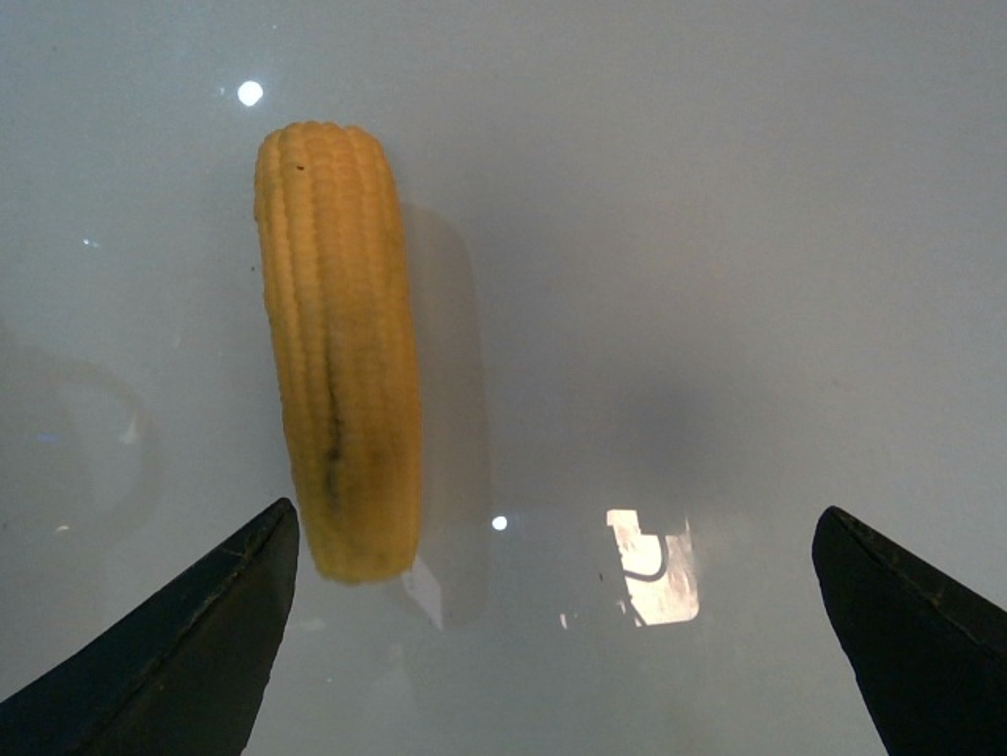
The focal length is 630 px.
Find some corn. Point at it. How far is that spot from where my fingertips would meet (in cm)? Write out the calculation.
Where the fingertips would meet: pixel (553, 526), depth: about 10.0 cm
Corn: pixel (326, 203), depth: about 19.8 cm
Forward = object depth - fingertip depth = 19.8 - 10.0 = 9.8 cm
Right of the fingertips: about -6.4 cm
Down from the fingertips: about -8.0 cm
Distance = sqrt(forward^2 + right^2 + down^2) = sqrt(9.8^2 + (-6.4)^2 + (-8.0)^2) = 14.2 cm
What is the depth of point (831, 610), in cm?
9.7
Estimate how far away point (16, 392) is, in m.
0.255
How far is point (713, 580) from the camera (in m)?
0.239
